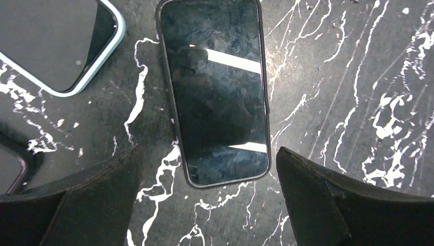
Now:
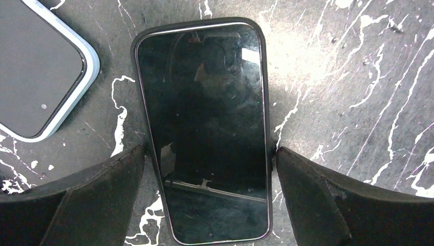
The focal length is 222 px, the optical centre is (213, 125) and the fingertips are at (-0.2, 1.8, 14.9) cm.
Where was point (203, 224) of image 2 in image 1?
[215, 166]
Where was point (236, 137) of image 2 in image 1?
[241, 85]
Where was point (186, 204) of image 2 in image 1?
[200, 147]
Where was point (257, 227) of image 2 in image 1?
[259, 166]
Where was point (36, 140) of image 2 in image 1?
[67, 95]
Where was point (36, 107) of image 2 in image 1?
[71, 64]
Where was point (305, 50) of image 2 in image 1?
[289, 15]
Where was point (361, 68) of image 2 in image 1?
[330, 30]
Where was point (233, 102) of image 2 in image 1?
[237, 55]
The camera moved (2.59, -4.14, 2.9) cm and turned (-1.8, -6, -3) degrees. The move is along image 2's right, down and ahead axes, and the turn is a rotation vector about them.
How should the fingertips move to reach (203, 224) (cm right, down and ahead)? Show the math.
Match in image 1: (215, 166)
Lens distortion: small
Without the rotation = (215, 166) rotated by (1.8, 6, 3) degrees = (236, 160)
Parallax in y = 160 - 224 = -64 px
Pixels from centre = 160 - 125 = 35 px
Depth = (focal length * move down - pixels from centre * move ahead) / parallax = (222 * (-4.14) - 35 * 2.9) / (-64) = (-919.08 - 101.5) / (-64) = -1020.58 / (-64) = 15.9 cm
Right of the camera = (x - centre x) * depth / focal length = (203 - 213) * 15.9 / 222 = -0.7 cm
Down from the camera = (y - centre y) * depth / focal length = (224 - 125) * 15.9 / 222 = 7.1 cm
Offset = (right, down, depth) - fingertips = (-0.7, 7.1, 15.9) - (-0.2, 1.8, 14.9) = (-0.5, 5.3, 1.0) cm
Would the fingertips close on that exact spot? no
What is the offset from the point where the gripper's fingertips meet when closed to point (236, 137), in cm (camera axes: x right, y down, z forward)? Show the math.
Match in image 1: (241, 85)
Lens distortion: small
Without the rotation = (241, 85) rotated by (1.8, 6, 3) degrees = (268, 79)
Parallax in y = 79 - 137 = -58 px
Pixels from centre = 79 - 125 = -46 px
Depth = (focal length * move down - pixels from centre * move ahead) / parallax = (222 * (-4.14) - (-46) * 2.9) / (-58) = (-919.08 - (-133.4)) / (-58) = -785.68 / (-58) = 13.5 cm
Right of the camera = (x - centre x) * depth / focal length = (236 - 213) * 13.5 / 222 = 1.4 cm
Down from the camera = (y - centre y) * depth / focal length = (137 - 125) * 13.5 / 222 = 0.7 cm
Offset = (right, down, depth) - fingertips = (1.4, 0.7, 13.5) - (-0.2, 1.8, 14.9) = (1.6, -1.1, -1.4) cm
Would the fingertips close on that exact spot? maybe
